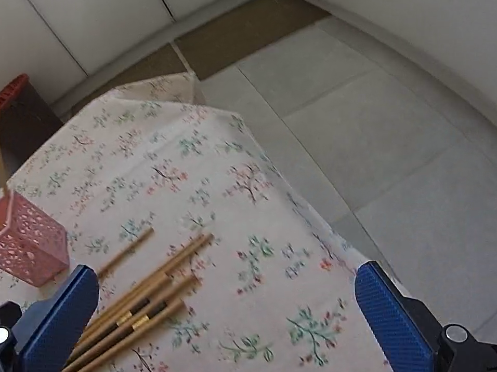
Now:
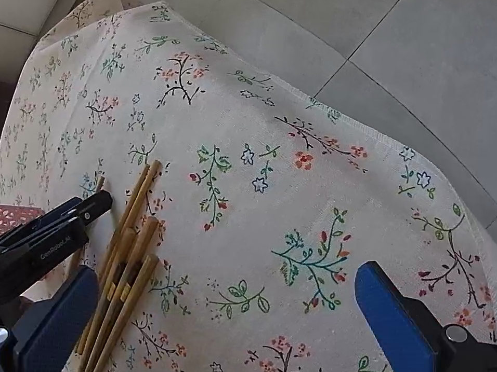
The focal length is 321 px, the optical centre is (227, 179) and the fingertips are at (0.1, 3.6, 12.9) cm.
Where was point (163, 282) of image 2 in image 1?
[182, 323]
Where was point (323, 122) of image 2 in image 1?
[338, 247]
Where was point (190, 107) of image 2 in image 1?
[252, 205]
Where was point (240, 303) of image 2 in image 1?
[248, 351]
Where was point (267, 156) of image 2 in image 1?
[302, 255]
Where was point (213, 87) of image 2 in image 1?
[274, 199]
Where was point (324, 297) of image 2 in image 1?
[317, 355]
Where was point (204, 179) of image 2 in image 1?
[248, 257]
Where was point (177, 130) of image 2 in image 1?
[235, 217]
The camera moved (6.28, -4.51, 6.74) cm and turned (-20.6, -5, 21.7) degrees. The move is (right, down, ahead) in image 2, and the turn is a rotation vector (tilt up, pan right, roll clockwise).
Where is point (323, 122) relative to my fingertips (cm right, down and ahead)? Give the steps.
In image 1: (338, 247)
Lens distortion: too large to triangulate
Estimated depth ≈ 20.5 cm
Right of the camera ≈ 6.4 cm
Down from the camera ≈ -3.8 cm
Offset = (right, down, depth) − fingertips = (6.4, -3.8, 20.5) − (0.1, 3.6, 12.9) = (6.3, -7.4, 7.6) cm
Between the fingers? no
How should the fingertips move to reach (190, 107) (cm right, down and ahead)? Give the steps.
In image 1: (252, 205)
Lens distortion: small
Corrected for the turn = (252, 205) rotated by (20.6, 5, -21.7) degrees = (267, 72)
Disparity in x = 267 − 190 = 77 px
Pixels from centre = 267 − 227 = 40 px
Depth = (focal length × move right − pixels from centre × move ahead) / disparity = (321 × 6.28 − 40 × 6.74) / 77 = (2015.88 − 269.6) / 77 = 1746.28 / 77 = 22.7 cm
Right of the camera = (x − centre x) × depth / focal length = (190 − 227) × 22.7 / 321 = -2.6 cm
Down from the camera = (y − centre y) × depth / focal length = (107 − 179) × 22.7 / 321 = -5.1 cm
Offset = (right, down, depth) − fingertips = (-2.6, -5.1, 22.7) − (0.1, 3.6, 12.9) = (-2.7, -8.7, 9.8) cm
Between the fingers? no
